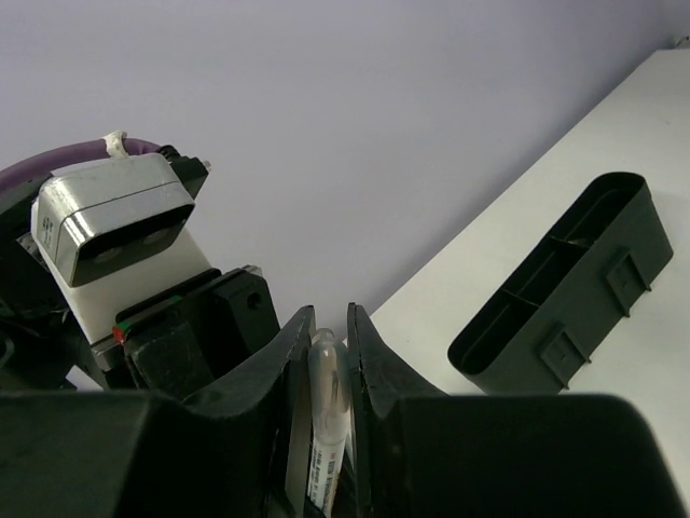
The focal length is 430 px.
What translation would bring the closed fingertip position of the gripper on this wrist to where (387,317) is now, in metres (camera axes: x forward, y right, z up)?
(0.500, 0.067, -0.065)

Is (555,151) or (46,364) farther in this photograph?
(555,151)

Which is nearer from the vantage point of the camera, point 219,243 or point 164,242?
point 164,242

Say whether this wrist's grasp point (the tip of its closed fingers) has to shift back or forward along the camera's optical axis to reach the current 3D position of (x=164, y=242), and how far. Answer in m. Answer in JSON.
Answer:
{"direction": "forward", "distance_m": 0.025}

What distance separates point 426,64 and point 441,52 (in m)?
0.026

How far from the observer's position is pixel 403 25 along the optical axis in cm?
54.9

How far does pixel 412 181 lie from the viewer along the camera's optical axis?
0.640 meters

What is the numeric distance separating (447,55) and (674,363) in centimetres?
45.2

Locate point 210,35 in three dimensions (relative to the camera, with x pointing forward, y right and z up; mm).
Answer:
(494, -159, 265)

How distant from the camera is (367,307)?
2.335 feet

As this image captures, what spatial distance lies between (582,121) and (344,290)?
44.4 cm

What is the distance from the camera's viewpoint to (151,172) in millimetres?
148

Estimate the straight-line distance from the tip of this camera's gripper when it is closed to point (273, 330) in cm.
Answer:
5.4

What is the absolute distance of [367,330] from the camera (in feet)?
0.386

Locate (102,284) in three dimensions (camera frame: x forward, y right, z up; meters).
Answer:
(0.168, -0.097, -0.009)

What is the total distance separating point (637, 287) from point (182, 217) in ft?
1.361

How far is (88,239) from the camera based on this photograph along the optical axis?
0.130 meters

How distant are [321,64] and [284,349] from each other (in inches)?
20.34

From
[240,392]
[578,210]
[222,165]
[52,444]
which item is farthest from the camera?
[222,165]

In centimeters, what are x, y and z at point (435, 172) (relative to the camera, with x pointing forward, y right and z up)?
(64.4, 13.3, 13.6)

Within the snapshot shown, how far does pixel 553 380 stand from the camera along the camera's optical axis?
390 mm

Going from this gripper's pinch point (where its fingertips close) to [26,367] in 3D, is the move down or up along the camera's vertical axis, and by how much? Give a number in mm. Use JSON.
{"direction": "down", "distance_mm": 40}

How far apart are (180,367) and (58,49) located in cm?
47.1

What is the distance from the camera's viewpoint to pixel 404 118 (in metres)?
0.598

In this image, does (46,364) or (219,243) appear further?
(219,243)

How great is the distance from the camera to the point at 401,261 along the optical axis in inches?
27.26

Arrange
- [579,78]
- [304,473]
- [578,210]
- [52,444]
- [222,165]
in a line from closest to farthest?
1. [52,444]
2. [304,473]
3. [578,210]
4. [222,165]
5. [579,78]
